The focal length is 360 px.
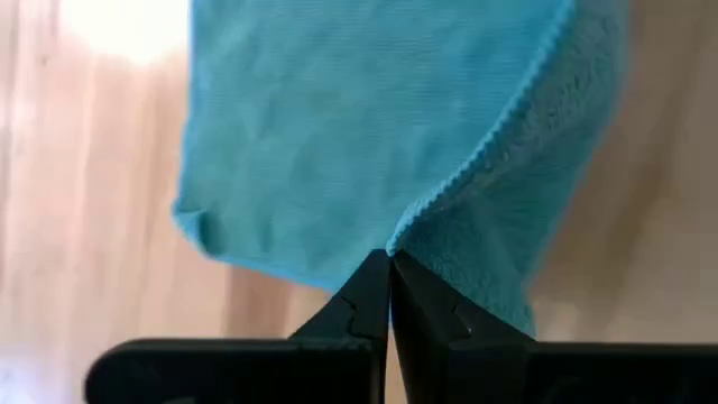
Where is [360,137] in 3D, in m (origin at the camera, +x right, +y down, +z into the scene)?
(0.000, -0.032, 0.171)

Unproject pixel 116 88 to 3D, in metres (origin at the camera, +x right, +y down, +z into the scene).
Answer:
(-0.158, -0.075, 0.231)

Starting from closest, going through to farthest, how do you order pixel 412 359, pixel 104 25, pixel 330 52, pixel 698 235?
pixel 412 359, pixel 698 235, pixel 330 52, pixel 104 25

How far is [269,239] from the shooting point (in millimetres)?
194

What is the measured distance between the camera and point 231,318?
0.212 m

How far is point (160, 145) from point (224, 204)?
0.062 meters

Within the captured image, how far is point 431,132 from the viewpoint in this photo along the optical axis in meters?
0.159

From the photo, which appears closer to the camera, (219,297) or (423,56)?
(423,56)

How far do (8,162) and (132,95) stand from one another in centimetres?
14.1

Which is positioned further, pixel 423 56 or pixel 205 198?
pixel 205 198

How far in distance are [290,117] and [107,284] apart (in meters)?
0.183

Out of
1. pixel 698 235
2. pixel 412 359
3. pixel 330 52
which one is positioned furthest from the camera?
pixel 330 52

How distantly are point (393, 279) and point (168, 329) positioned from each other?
0.666 feet

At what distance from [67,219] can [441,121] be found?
269 mm

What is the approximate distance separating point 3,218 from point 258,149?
0.249 m

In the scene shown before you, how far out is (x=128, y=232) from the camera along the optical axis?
0.777 feet

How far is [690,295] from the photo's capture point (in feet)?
0.439

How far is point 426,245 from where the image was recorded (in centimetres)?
11.3

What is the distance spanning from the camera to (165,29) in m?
0.213

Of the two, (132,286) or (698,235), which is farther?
(132,286)

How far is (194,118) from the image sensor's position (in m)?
0.207

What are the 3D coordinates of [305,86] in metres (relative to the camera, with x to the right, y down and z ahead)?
(-0.028, -0.058, 0.179)

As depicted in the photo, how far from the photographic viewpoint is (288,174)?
186mm
